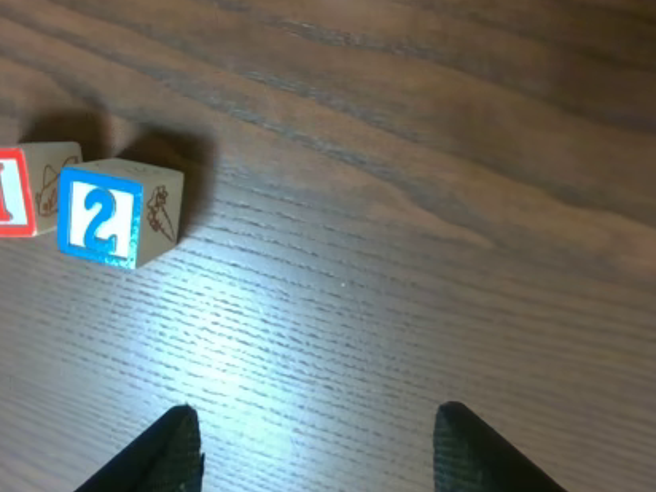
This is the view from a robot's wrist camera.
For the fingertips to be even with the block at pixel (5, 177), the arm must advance four inches.
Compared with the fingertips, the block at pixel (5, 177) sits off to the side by four inches left.
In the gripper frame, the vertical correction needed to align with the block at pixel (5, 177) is one inch up.
